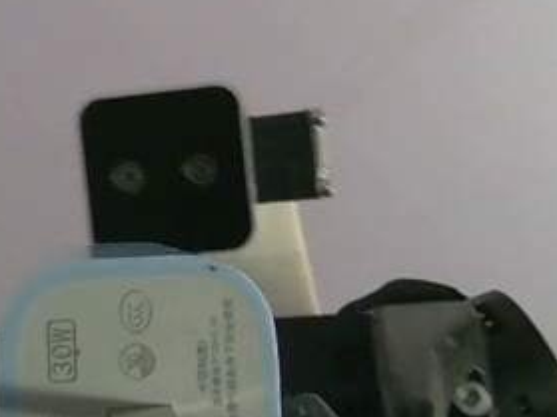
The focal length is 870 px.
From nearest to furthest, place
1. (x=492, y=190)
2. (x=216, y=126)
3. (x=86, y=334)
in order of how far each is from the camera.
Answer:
(x=86, y=334) → (x=216, y=126) → (x=492, y=190)

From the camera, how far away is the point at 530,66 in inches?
29.02

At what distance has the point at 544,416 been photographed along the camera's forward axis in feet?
0.908

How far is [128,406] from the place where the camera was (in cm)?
8.2

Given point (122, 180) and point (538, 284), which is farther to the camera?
point (538, 284)

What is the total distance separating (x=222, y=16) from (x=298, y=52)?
74 millimetres

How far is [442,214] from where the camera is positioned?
2.462 ft

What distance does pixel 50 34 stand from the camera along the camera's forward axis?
76.5 cm

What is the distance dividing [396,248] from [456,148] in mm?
96

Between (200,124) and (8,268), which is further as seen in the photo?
(8,268)

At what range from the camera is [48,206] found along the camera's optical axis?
77.4cm

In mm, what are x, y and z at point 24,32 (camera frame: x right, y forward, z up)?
(-234, 767, 162)

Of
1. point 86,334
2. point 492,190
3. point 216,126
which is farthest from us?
point 492,190

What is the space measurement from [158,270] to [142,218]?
123mm

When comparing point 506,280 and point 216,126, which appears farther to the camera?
point 506,280

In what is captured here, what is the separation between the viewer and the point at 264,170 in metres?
0.211

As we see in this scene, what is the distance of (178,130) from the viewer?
205mm

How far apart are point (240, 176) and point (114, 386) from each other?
125mm

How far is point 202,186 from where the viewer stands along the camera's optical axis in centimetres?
20.5

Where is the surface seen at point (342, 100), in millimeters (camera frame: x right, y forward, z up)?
(52, 750, 92)

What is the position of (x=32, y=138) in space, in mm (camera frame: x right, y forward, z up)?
(-226, 772, 64)

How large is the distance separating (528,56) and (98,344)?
2.304 ft

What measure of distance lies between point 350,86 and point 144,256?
26.70 inches
